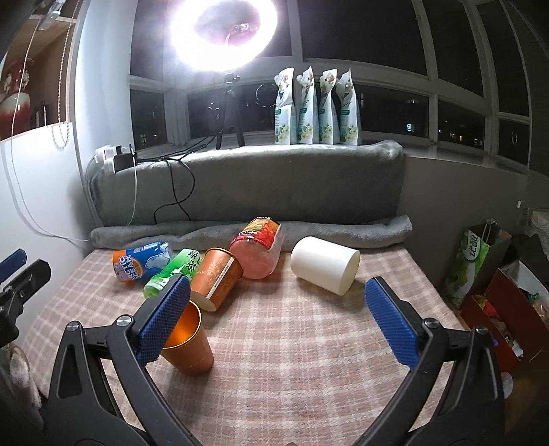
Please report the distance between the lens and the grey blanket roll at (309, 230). 413 mm.
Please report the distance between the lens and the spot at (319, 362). 204 mm.
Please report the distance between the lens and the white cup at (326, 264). 292 mm.
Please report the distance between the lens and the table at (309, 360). 208 mm.
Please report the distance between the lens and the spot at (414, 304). 257 mm.
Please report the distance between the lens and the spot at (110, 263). 393 mm.
